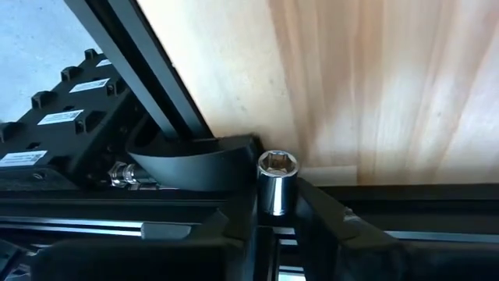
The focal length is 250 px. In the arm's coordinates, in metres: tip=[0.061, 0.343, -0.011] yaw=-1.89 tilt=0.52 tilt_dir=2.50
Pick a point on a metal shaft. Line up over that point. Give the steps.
Metal shaft: at (277, 163)
Spot straight below the gripper: (275, 183)
Offset right in the image: about 0.000 m
Offset up in the image: about 0.015 m
Image right, in the arm's axes = (cos(yaw), sin(yaw)) = (cos(-1.89), sin(-1.89)) = (-0.314, -0.949)
Image up, in the arm's axes = (-sin(yaw), cos(yaw)) = (0.949, -0.314)
Move = offset right * image right + offset up * image up = 0.000 * (-0.314, -0.949) + 0.015 * (0.949, -0.314) = (0.014, -0.005) m
Goal = tip + move = (0.061, 0.343) + (0.014, -0.005) = (0.075, 0.338) m
Length of the move = sqrt(0.014^2 + (-0.005)^2) = 0.015 m
Lined up before moving (within 0.02 m)? 0.015 < 0.02, so yes
